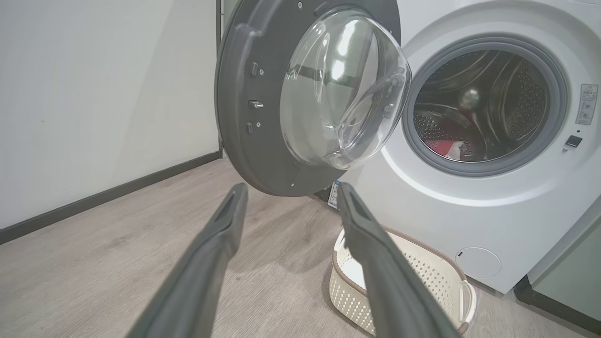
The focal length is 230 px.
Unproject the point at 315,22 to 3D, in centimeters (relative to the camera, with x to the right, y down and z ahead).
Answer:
(2.5, -21.7, 35.5)

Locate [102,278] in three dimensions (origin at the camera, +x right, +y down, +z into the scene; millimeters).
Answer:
(-522, 308, 589)

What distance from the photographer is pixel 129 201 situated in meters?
0.88

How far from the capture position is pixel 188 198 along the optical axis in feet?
3.06

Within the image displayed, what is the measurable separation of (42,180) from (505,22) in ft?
4.24

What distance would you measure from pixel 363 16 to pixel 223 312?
2.286 feet

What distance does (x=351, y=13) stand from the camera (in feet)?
1.26

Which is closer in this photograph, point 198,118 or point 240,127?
point 240,127

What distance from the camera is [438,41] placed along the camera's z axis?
0.55m

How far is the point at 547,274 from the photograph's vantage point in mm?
572

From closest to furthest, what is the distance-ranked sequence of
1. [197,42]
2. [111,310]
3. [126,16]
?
[111,310] → [126,16] → [197,42]

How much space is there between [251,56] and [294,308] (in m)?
0.58

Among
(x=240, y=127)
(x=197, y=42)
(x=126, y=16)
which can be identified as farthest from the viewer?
(x=197, y=42)

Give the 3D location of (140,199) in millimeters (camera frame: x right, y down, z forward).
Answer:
(-622, 147, 891)

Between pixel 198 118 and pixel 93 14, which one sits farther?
pixel 198 118

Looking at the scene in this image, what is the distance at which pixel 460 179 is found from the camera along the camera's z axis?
0.63 meters

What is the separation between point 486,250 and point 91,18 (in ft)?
4.31

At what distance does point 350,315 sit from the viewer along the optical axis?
21.30 inches

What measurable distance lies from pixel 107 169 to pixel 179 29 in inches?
22.46

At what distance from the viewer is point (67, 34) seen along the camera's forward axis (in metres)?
0.60

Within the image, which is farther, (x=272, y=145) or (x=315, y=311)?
(x=315, y=311)

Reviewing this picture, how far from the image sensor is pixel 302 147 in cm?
44.7

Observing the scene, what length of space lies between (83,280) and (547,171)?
3.896ft
